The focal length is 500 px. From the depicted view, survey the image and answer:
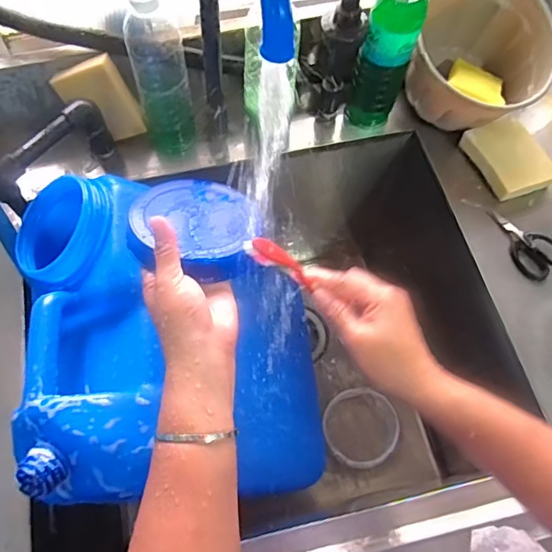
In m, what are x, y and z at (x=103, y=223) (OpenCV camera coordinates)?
(-0.175, -0.053, 0.499)

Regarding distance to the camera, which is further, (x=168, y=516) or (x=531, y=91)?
(x=531, y=91)

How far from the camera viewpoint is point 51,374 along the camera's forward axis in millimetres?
443

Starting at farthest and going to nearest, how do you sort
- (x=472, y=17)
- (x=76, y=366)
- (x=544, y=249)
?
1. (x=472, y=17)
2. (x=544, y=249)
3. (x=76, y=366)

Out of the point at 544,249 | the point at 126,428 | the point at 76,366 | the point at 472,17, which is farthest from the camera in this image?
the point at 472,17

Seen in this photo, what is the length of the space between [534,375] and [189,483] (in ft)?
1.297

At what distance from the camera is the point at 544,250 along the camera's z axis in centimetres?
58.8

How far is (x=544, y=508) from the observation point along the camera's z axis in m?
0.368

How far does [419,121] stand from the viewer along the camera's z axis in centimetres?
67.2

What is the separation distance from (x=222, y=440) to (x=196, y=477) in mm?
32

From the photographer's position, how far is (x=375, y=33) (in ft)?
1.825

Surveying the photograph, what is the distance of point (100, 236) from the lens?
1.630 feet

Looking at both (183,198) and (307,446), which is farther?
(307,446)

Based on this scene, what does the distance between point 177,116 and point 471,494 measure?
1.818ft

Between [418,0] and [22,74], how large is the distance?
0.474m

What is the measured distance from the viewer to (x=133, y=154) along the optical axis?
0.700 meters

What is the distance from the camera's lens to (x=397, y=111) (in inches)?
26.85

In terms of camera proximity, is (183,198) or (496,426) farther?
(183,198)

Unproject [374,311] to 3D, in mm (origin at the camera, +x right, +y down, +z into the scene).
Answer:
(78, 28, 411)

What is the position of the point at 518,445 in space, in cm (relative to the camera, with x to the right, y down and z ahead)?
(17.0, 12.0, 36.9)

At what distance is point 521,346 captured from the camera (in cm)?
56.4

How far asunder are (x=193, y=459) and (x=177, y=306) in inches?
4.28

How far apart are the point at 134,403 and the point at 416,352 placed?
0.242m
